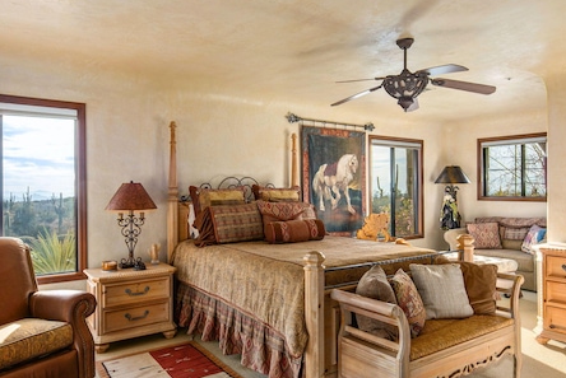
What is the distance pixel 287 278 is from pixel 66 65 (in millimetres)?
2824

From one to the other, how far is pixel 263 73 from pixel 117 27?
1473 mm

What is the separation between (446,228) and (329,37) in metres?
4.74

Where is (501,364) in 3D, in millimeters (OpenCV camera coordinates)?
(1697, 1371, 3199)

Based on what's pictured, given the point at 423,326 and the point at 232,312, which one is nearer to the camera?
the point at 423,326

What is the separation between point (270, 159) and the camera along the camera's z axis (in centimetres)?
515

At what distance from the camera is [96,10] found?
8.89 feet

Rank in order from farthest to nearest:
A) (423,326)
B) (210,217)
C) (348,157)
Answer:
1. (348,157)
2. (210,217)
3. (423,326)

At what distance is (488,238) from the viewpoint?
20.0 ft

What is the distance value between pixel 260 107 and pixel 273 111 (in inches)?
7.3

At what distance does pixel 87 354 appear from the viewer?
2.67 meters

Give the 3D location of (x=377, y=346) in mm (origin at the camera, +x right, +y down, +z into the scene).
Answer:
(528, 883, 2286)

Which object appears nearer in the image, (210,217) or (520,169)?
(210,217)

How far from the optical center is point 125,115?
165 inches

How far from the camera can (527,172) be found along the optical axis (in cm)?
626

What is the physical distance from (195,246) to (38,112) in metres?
1.86

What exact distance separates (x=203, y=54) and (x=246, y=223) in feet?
5.09

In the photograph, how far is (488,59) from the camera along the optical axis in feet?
12.6

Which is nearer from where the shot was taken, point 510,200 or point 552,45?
point 552,45

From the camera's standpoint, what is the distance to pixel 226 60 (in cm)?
371

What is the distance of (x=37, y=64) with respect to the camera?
368 centimetres

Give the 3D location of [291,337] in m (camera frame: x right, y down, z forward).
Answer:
(0.05, 0.89, 2.44)

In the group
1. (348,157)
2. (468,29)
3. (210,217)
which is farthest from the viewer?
(348,157)
